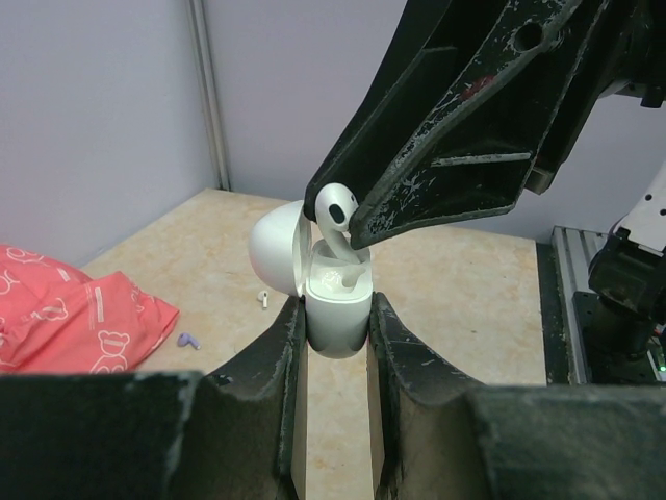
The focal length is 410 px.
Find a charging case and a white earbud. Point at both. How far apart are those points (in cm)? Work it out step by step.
Charging case: at (297, 268), depth ≈ 12.1 cm
White earbud: at (336, 205), depth ≈ 12.3 cm
Gap in the image plane ≈ 2.2 cm
Depth gap = 12.3 − 12.1 = 0.2 cm
Straight-line distance = √(gap in the image plane² + depth gap²) = √(2.2² + 0.2²) = 2.2 cm
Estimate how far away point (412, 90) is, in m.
0.136
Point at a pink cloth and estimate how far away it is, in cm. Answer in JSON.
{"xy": [68, 322], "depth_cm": 43.7}
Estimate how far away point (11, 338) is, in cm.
39.8
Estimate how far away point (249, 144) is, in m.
0.913
